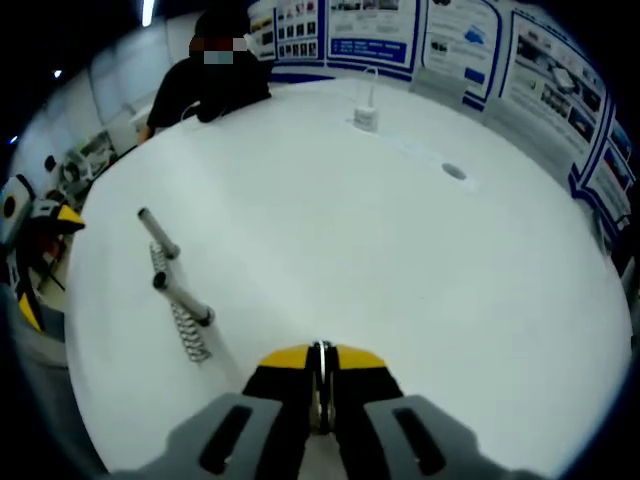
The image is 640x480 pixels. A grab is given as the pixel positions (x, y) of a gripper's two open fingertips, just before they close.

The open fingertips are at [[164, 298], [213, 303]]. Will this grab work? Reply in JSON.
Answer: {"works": true}

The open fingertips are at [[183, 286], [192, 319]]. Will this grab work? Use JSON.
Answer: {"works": true}

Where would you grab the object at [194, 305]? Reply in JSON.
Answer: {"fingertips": [[173, 324], [201, 281]]}

